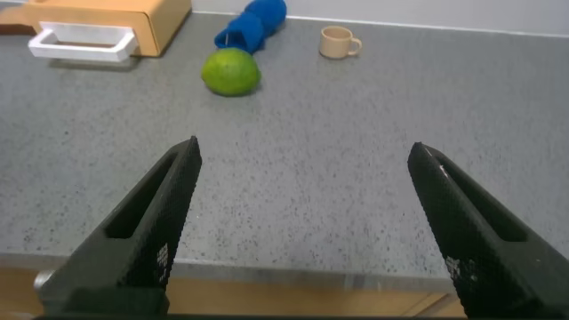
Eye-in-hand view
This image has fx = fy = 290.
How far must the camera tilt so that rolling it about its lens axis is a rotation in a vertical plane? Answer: 48°
